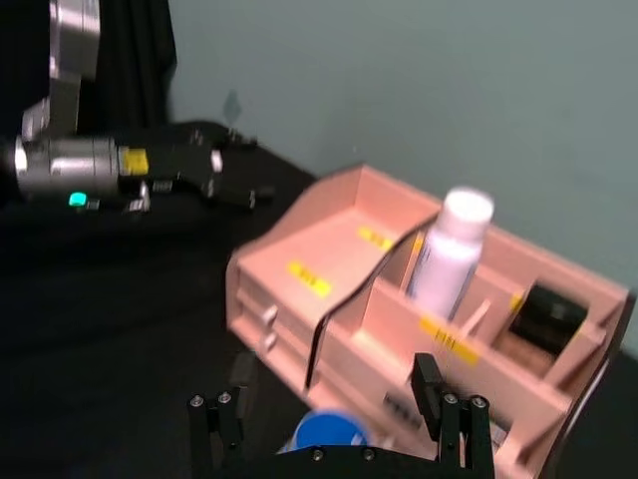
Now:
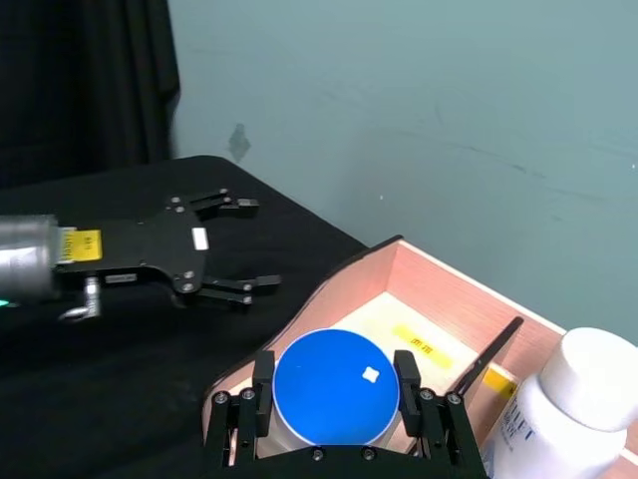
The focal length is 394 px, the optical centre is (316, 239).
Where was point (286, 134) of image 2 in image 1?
[274, 97]
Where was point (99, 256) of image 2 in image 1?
[146, 171]
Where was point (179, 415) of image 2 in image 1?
[201, 296]
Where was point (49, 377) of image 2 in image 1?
[100, 273]
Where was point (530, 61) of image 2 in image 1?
[463, 33]
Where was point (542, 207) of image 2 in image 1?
[474, 147]
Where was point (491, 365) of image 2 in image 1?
[417, 238]
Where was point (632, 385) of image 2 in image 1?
[477, 214]
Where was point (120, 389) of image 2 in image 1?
[155, 280]
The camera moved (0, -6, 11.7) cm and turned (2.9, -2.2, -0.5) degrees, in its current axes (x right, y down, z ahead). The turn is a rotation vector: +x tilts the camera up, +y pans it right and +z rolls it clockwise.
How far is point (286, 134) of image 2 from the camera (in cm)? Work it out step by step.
Match in image 1: (274, 97)
Lens distortion: small
Corrected for the turn = (274, 97) rotated by (-2.9, 2.2, 0.5) degrees = (291, 119)
Shift in y = 119 − 134 = -15 px
Pixels from centre = 119 − 239 = -120 px
Depth = (focal length × move down − pixels from centre × move ahead) ÷ shift = (394 × (-6) − (-120) × 11.7) ÷ (-15) = (-2364 − (-1404)) ÷ (-15) = -960 ÷ (-15) = 64.0 cm
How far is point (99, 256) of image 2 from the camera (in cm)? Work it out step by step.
Match in image 1: (146, 171)
Lens distortion: small
Corrected for the turn = (146, 171) rotated by (-2.9, 2.2, 0.5) degrees = (165, 191)
Shift in x = 165 − 99 = 66 px
Pixels from centre = 165 − 316 = -151 px
Depth = (focal length × move right − pixels from centre × move ahead) ÷ shift = (394 × 0 − (-151) × 11.7) ÷ 66 = (0 − (-1766.7)) ÷ 66 = 1766.7 ÷ 66 = 26.8 cm
